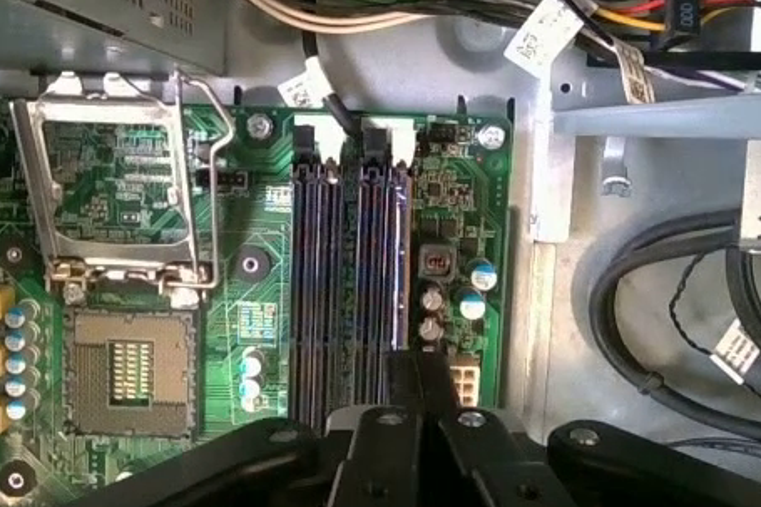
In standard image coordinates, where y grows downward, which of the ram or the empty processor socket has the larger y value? the empty processor socket
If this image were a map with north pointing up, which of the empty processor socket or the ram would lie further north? the ram
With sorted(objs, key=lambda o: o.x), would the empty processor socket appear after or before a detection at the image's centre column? before
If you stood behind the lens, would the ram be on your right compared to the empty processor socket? yes
